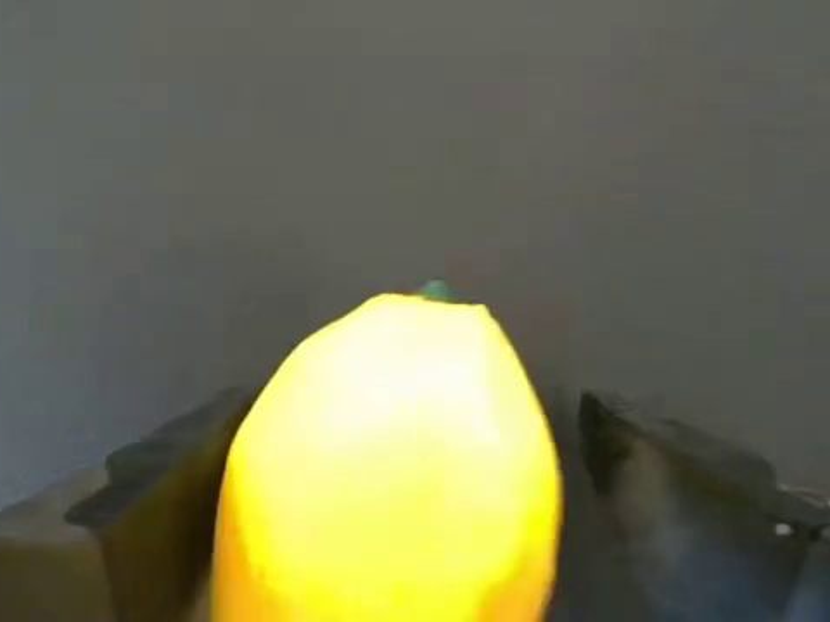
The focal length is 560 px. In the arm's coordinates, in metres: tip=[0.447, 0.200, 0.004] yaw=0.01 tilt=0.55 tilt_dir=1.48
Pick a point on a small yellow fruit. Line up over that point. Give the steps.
Small yellow fruit: at (391, 453)
Spot straight below the gripper: (418, 414)
Gap right in the picture ≈ -0.008 m
Gap up in the picture ≈ -0.007 m
Picture right, in the arm's axes = (cos(yaw), sin(yaw)) = (cos(0.01), sin(0.01)) = (1.000, 0.010)
Picture up, in the arm's axes = (-sin(yaw), cos(yaw)) = (-0.010, 1.000)
Move = gap right * picture right + gap up * picture up = -0.008 * (1.000, 0.010) + (-0.007) * (-0.010, 1.000) = (-0.008, -0.007) m
New position = tip + move = (0.447, 0.200) + (-0.008, -0.007) = (0.439, 0.193) m
Length of the move = sqrt((-0.008)^2 + (-0.007)^2) = 0.011 m
Lined up before moving (within 0.02 m)? 0.011 < 0.02, so yes
